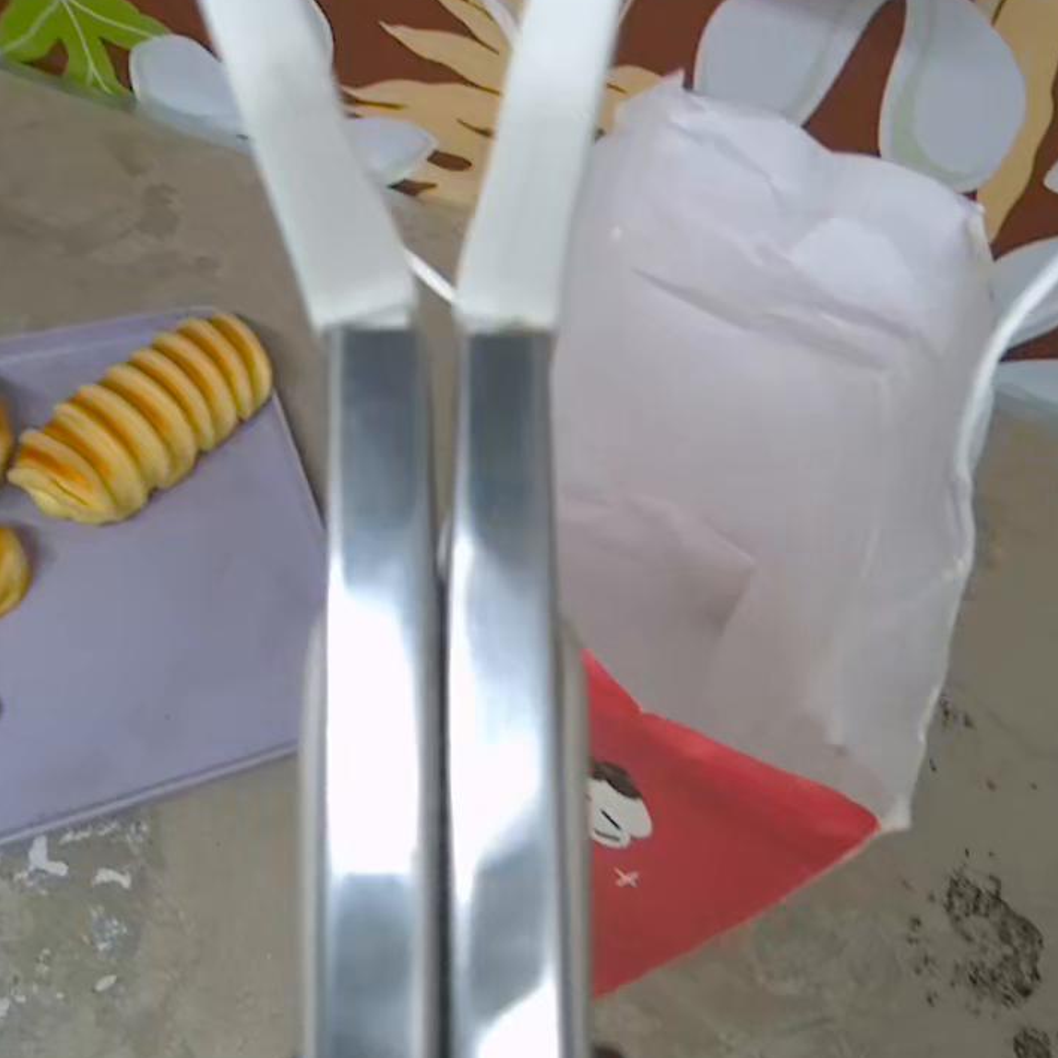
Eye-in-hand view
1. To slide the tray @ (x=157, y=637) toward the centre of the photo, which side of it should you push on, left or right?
left
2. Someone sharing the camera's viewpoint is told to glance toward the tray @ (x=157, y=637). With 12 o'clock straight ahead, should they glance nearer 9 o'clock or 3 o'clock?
9 o'clock
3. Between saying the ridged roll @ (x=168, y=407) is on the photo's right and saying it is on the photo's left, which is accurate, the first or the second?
the second
